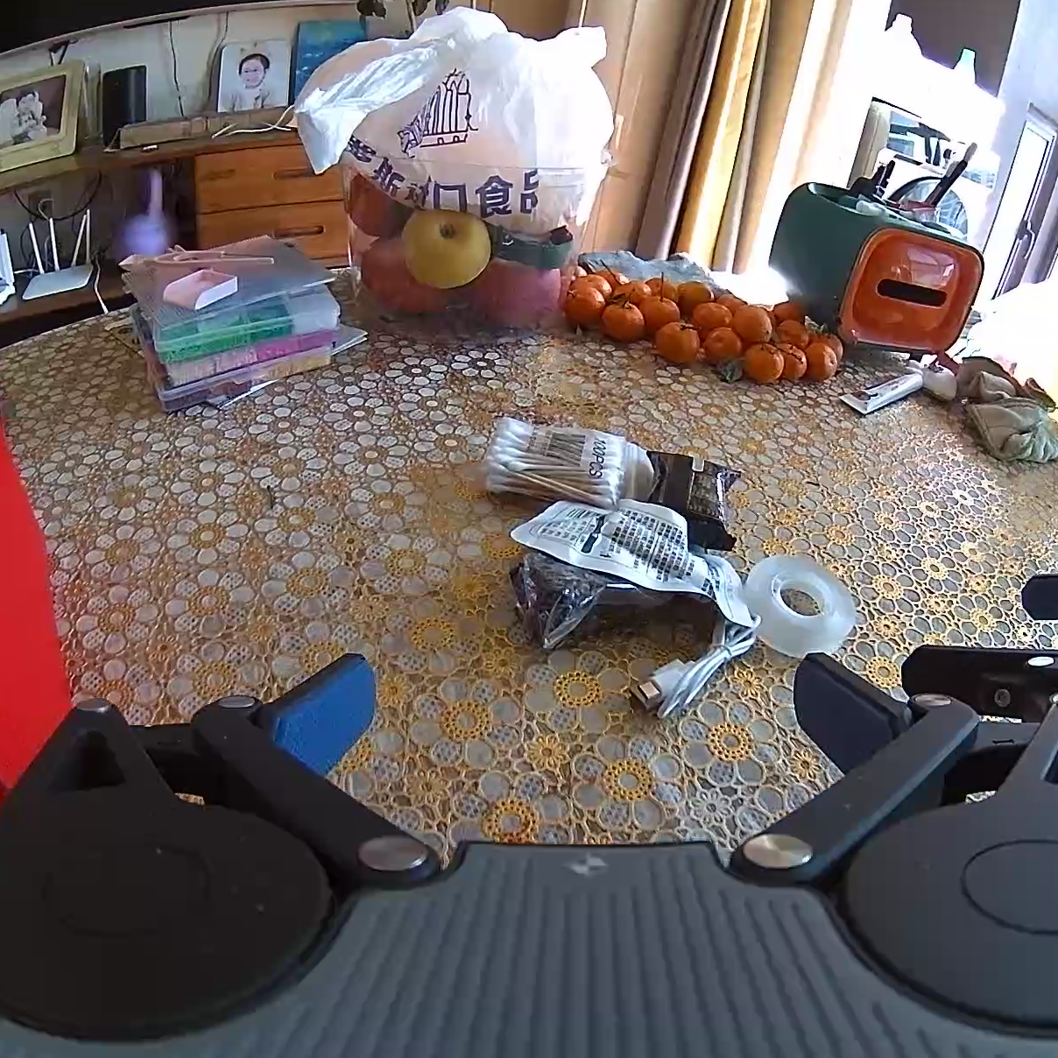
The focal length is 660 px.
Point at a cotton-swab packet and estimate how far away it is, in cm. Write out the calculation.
Pixel: (562, 463)
Edges: (486, 452), (654, 477)
Size in pixels = sqrt((654 - 486)^2 + (477 - 452)^2) = 170 px
True size: about 9.5 cm
Depth = focal length * true size / size in pixels = 660 * 9.5 / 170 = 36.9 cm
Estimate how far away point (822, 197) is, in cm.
56.7
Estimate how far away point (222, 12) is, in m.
1.158
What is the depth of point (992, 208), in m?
1.883
